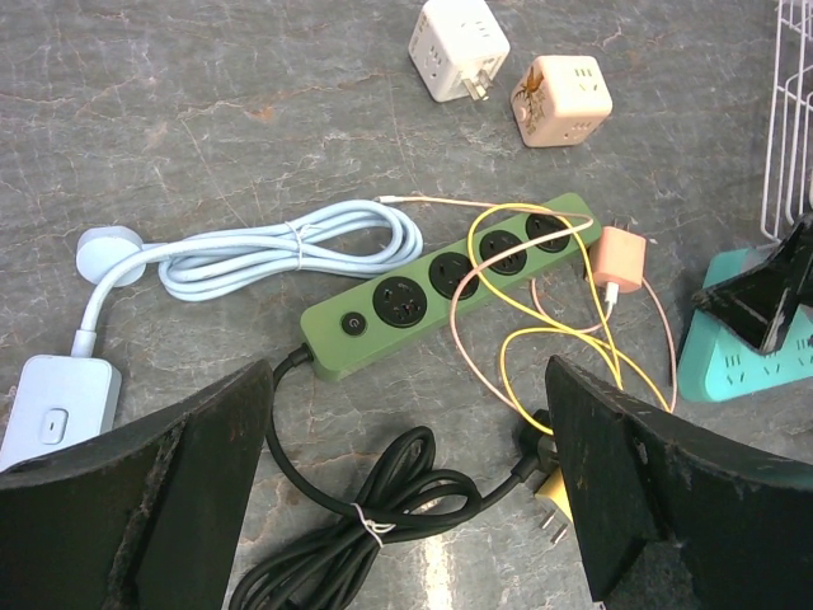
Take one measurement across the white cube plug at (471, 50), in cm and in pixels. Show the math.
Physical span ≈ 8.4 cm
Endpoints: (409, 50), (508, 50)
Span in the image = 508 − 409 = 99 px
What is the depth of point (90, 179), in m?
0.330
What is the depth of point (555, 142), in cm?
43.8
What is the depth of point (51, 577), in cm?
6.2
